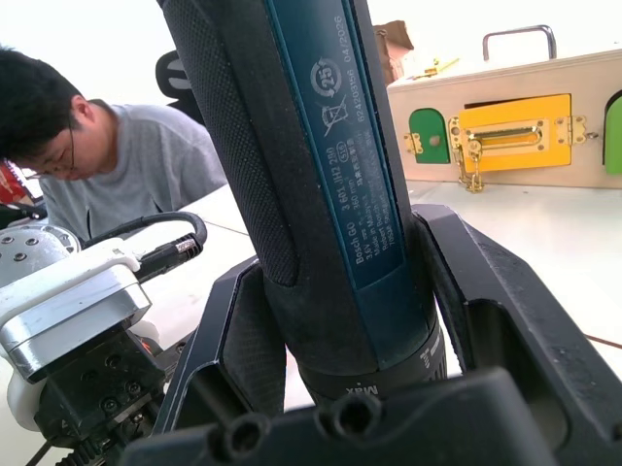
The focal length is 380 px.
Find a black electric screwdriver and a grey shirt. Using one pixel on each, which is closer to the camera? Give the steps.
Black electric screwdriver: at (290, 92), depth ≈ 5.7 cm
Grey shirt: at (169, 167), depth ≈ 86.0 cm
Compare the depths: 5.7 < 86.0
Answer: black electric screwdriver
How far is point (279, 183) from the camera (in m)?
0.062
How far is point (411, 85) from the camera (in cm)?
42.2
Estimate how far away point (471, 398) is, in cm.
4.2
